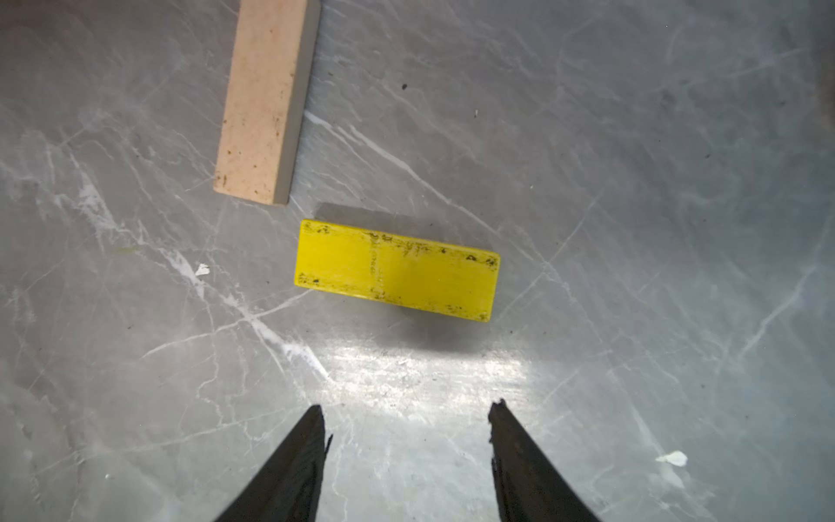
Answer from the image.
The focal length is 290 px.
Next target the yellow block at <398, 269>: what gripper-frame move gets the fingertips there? 0.6 cm left, then 2.4 cm up, then 5.1 cm forward.
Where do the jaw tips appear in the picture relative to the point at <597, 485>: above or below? Above.
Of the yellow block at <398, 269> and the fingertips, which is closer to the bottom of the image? The fingertips.
